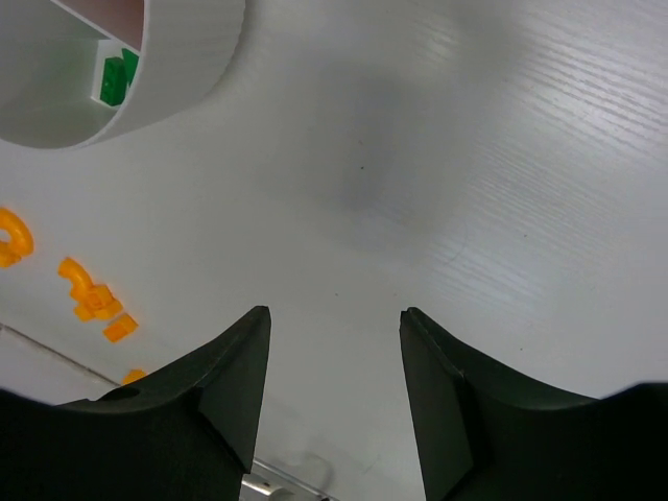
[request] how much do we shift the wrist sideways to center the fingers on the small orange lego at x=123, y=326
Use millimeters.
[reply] left 189
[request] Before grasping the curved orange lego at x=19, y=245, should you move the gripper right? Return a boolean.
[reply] false
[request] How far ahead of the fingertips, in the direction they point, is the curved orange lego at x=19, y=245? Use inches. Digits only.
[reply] 6.2
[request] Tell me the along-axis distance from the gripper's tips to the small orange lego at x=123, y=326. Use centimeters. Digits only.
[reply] 11.0
